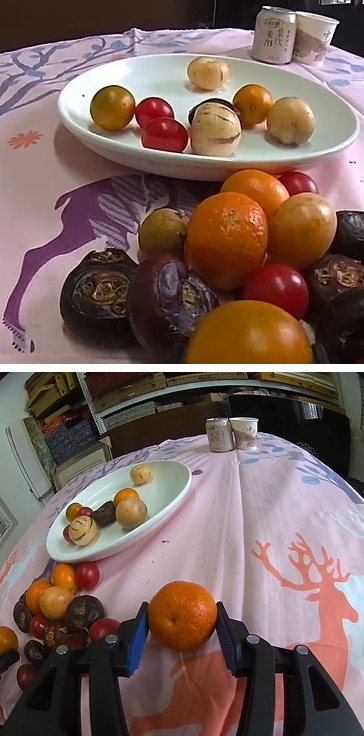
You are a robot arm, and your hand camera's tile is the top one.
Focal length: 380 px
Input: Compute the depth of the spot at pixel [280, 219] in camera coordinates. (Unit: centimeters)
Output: It's about 17.6 cm away.
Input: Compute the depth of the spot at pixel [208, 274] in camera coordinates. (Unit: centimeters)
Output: It's about 16.5 cm away.
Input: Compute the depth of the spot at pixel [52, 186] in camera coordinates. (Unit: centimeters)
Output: It's about 25.5 cm away.
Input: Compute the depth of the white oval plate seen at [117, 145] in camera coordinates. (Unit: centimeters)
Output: It's about 22.9 cm away.
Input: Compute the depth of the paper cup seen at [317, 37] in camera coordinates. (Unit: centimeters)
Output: It's about 55.6 cm away.
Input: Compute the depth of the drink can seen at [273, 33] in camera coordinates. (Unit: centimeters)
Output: It's about 54.8 cm away.
